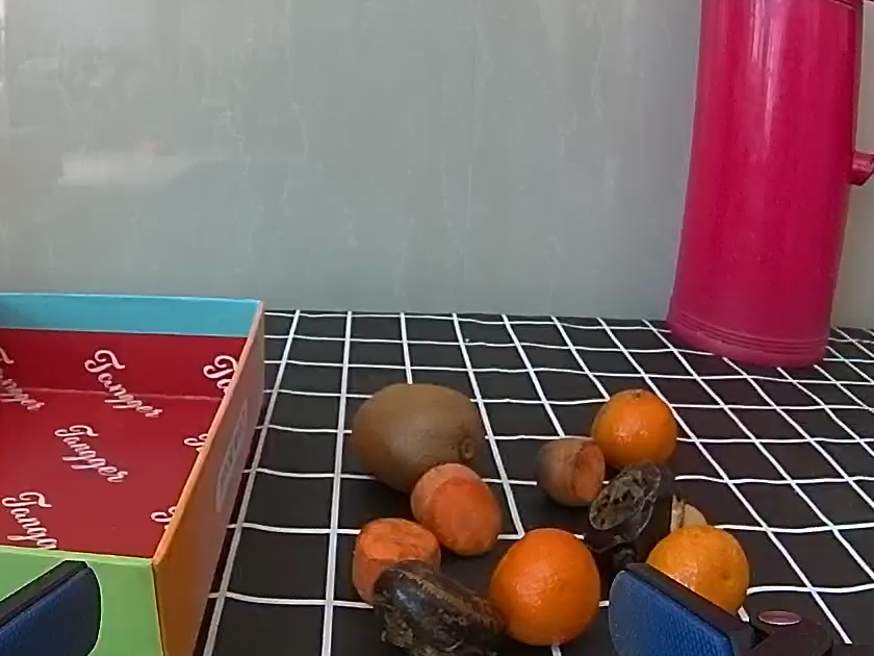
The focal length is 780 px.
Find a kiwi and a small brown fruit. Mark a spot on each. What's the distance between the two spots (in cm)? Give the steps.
Kiwi: pixel (412, 426), depth: about 32.4 cm
Small brown fruit: pixel (568, 463), depth: about 32.2 cm
Difference across the image: about 6.9 cm
Depth difference = 32.4 - 32.2 = 0.2 cm
Distance = sqrt(difference across the image^2 + depth difference^2) = sqrt(6.9^2 + 0.2^2) = 6.9 cm
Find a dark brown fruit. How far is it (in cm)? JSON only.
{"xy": [436, 619], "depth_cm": 22.2}
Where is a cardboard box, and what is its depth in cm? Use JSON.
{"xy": [36, 431], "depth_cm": 37.3}
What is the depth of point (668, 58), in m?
0.547
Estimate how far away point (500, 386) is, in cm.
46.2
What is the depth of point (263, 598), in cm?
27.0
